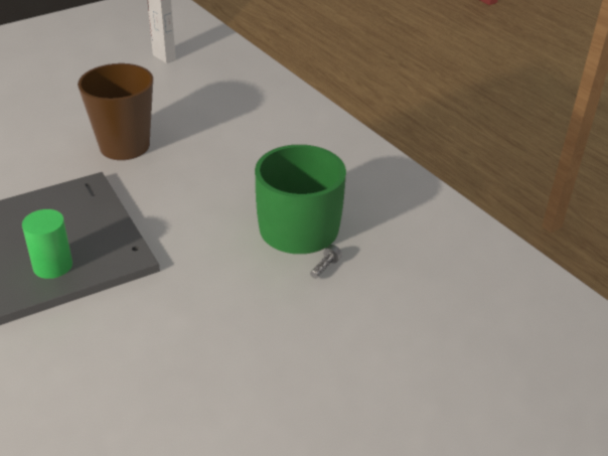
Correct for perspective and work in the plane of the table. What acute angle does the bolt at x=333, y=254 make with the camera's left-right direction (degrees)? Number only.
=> 58
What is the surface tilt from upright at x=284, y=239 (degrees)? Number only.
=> 5
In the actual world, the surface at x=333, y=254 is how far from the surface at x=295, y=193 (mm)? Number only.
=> 89
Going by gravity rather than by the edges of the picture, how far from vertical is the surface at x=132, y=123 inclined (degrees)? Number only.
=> 8
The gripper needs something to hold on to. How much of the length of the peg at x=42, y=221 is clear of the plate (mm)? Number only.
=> 48
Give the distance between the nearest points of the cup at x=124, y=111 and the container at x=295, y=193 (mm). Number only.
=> 148
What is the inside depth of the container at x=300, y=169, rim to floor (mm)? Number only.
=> 62
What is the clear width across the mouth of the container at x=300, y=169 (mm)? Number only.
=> 71
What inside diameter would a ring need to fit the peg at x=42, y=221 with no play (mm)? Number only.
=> 33
